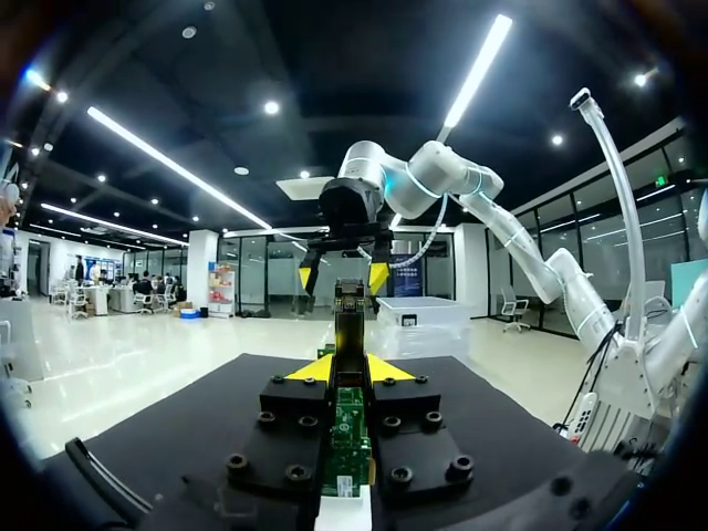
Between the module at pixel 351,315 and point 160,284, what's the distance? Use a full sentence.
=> A straight line from the module at pixel 351,315 to point 160,284 would be 684.2 centimetres long.
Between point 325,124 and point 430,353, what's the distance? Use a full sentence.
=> A straight line from point 325,124 to point 430,353 would be 277.4 centimetres long.
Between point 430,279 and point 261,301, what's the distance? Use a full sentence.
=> A straight line from point 430,279 to point 261,301 would be 428.2 centimetres long.
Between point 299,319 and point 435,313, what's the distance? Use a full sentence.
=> A straight line from point 299,319 to point 435,313 would be 397.7 centimetres long.
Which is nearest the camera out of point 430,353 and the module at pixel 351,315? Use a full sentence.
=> Point 430,353 and the module at pixel 351,315 differ in depth, and the closer of them is the module at pixel 351,315.
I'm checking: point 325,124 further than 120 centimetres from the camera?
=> Yep.
